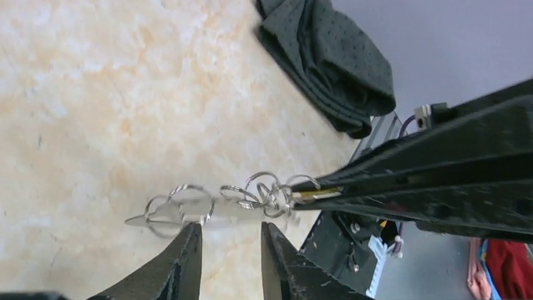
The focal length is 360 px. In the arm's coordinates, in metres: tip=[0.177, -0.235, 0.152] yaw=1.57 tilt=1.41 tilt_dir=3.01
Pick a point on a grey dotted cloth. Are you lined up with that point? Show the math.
Grey dotted cloth: at (332, 60)
Going straight down, the gripper lands at: (101, 290)
Offset right in the picture ≈ 0.261 m
Offset up in the picture ≈ 0.356 m
Picture right, in the arm's axes = (cos(yaw), sin(yaw)) = (cos(1.57), sin(1.57)) = (0.001, 1.000)
Picture up, in the arm's axes = (-sin(yaw), cos(yaw)) = (-1.000, 0.001)
Move = offset right * picture right + offset up * picture up = 0.261 * (0.001, 1.000) + 0.356 * (-1.000, 0.001) = (-0.356, 0.261) m
Goal = tip + move = (0.177, -0.235) + (-0.356, 0.261) = (-0.179, 0.026) m
Distance to move = sqrt((-0.356)^2 + 0.261^2) = 0.441 m
Lined up (within 0.02 m)? 0.441 >= 0.02, so no
